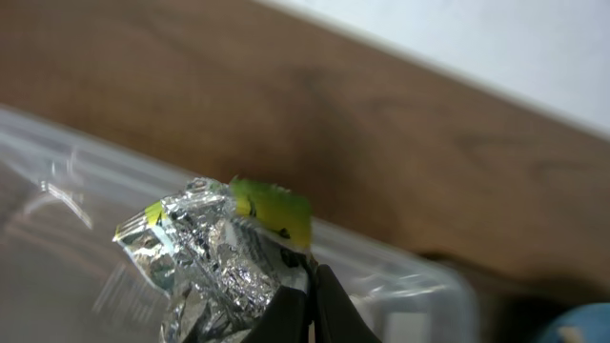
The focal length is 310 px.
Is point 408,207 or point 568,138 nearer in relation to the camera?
point 408,207

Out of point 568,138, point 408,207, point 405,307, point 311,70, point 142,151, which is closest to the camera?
point 405,307

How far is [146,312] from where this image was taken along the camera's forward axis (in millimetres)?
221

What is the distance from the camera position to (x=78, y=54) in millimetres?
301

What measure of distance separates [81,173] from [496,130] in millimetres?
419

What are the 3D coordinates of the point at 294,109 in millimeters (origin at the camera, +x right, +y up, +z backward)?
(-14, 65, -322)

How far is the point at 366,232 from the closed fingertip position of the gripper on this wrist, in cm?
19.5

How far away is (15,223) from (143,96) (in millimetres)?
143

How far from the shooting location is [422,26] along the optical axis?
0.348m

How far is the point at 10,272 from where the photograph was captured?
21.5cm

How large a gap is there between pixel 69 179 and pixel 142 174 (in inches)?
4.10

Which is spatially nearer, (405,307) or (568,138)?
(405,307)

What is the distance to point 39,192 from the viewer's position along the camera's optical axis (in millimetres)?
238

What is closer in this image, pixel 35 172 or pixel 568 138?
pixel 35 172

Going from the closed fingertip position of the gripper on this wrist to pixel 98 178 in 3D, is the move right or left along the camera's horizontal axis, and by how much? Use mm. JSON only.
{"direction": "left", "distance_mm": 152}

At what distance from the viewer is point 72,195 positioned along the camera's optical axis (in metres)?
0.244

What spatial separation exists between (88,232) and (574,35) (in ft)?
1.574

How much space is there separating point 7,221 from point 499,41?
48.1 cm

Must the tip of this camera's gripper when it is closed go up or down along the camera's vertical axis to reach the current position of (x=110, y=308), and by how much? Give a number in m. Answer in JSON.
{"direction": "down", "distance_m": 0.063}

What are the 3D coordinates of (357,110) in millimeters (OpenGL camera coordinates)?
(55, 68, -339)

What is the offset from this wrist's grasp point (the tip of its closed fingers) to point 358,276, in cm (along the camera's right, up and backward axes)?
(3.7, -4.0, -12.3)

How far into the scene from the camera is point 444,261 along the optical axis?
11.17 inches

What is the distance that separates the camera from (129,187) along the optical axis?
21.8cm

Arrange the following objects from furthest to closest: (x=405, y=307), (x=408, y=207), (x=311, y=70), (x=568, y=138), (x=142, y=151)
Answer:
(x=568, y=138) → (x=311, y=70) → (x=408, y=207) → (x=142, y=151) → (x=405, y=307)

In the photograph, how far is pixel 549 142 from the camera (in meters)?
0.377

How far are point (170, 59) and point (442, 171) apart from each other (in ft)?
1.012

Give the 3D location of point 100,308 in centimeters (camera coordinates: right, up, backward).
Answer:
(-14.7, -9.7, -21.7)
